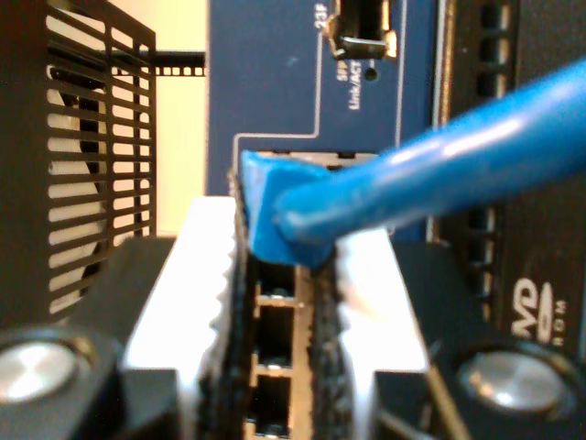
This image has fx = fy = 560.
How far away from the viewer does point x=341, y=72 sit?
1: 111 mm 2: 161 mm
1: 111 mm
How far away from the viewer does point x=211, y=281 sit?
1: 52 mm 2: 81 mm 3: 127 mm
2: 81 mm
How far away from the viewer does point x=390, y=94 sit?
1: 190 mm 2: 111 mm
2: 111 mm
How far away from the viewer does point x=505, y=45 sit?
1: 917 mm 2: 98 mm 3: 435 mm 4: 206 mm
2: 98 mm
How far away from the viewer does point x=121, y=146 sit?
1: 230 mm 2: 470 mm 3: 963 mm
2: 470 mm
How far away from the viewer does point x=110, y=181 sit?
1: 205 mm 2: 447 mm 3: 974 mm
2: 447 mm
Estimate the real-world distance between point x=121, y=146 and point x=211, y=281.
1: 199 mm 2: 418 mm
2: 418 mm
